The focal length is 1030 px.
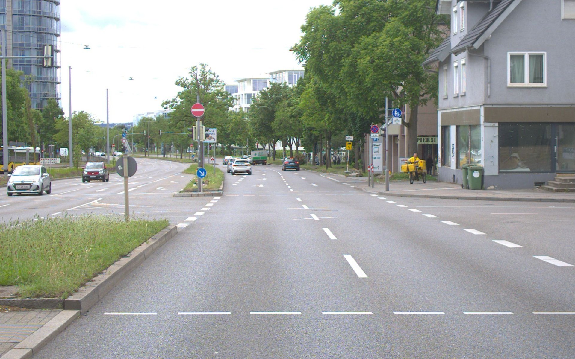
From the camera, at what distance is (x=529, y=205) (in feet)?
112

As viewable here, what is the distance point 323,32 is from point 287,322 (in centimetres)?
5388

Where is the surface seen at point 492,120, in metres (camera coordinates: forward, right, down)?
(43.65, 8.80, -2.34)

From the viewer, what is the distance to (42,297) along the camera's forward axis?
9.99 meters

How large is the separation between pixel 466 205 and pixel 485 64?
12.9 m

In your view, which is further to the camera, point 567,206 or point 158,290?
point 567,206

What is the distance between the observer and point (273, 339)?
8786 millimetres

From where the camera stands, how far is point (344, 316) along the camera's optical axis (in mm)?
10029

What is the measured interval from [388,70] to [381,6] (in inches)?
170

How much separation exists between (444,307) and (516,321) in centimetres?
101

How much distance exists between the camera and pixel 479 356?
8082 millimetres

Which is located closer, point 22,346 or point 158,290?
point 22,346

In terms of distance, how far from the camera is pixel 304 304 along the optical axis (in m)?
10.8

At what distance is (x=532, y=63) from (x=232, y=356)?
1489 inches

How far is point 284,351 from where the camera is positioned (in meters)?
8.19

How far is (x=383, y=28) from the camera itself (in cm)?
6015

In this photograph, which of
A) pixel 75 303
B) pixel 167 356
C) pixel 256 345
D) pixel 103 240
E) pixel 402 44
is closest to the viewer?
pixel 167 356

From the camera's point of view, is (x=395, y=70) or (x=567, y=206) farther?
(x=395, y=70)

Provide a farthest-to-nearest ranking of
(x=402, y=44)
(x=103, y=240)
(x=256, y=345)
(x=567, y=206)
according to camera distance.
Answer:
(x=402, y=44) > (x=567, y=206) > (x=103, y=240) > (x=256, y=345)

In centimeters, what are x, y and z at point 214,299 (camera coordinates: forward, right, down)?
(1106, -77, 133)

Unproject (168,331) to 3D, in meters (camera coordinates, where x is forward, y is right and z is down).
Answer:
(9.06, -1.03, 1.37)

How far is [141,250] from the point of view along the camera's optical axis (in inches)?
583

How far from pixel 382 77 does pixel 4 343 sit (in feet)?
167
